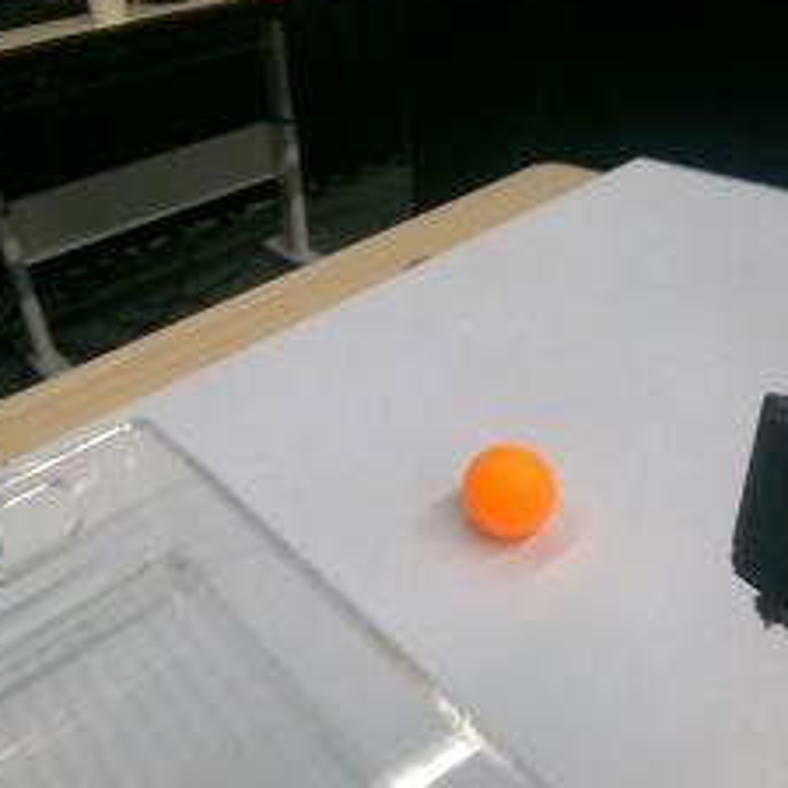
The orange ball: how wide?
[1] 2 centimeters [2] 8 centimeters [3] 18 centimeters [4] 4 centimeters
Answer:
[4] 4 centimeters
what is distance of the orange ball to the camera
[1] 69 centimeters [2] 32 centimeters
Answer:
[2] 32 centimeters
